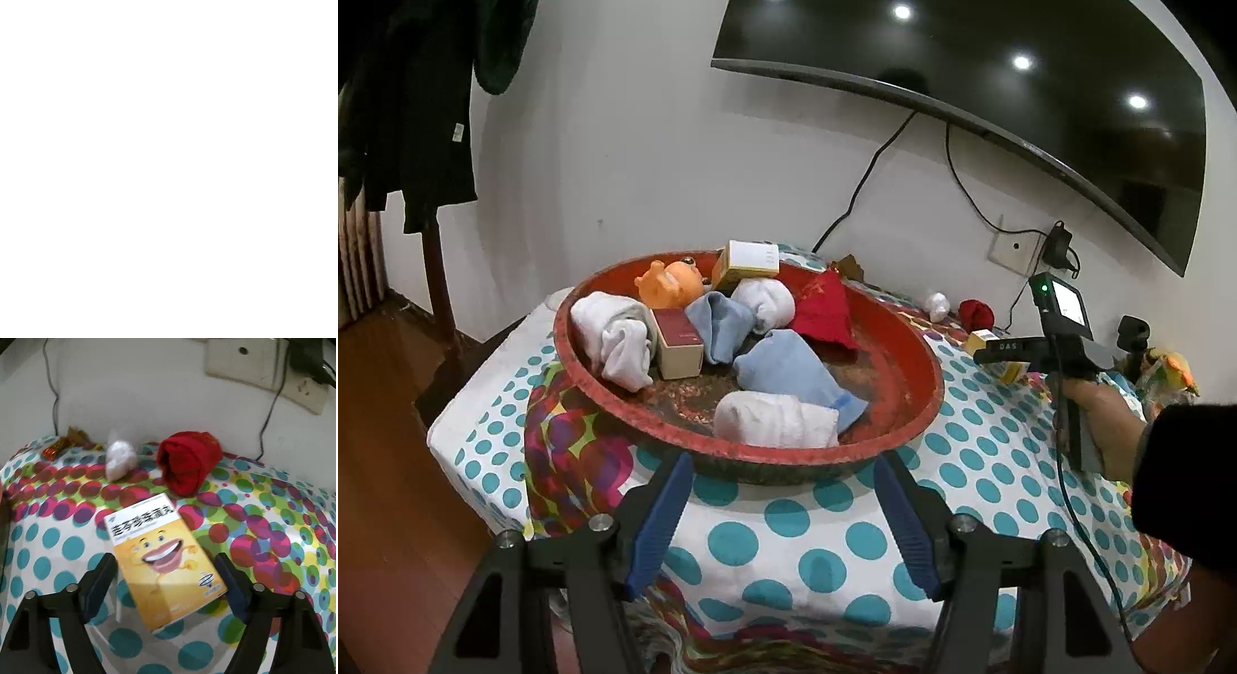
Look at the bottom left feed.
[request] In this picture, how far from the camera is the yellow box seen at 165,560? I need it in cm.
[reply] Close to 9.0 centimetres.
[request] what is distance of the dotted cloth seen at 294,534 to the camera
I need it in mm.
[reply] Estimated at 132 millimetres.
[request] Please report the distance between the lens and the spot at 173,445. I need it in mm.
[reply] The spot at 173,445 sits about 136 millimetres away.
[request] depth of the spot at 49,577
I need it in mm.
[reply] That's 102 millimetres.
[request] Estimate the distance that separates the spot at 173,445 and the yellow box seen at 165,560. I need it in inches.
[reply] The distance is about 3.8 inches.
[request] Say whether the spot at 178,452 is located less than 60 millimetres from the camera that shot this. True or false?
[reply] false
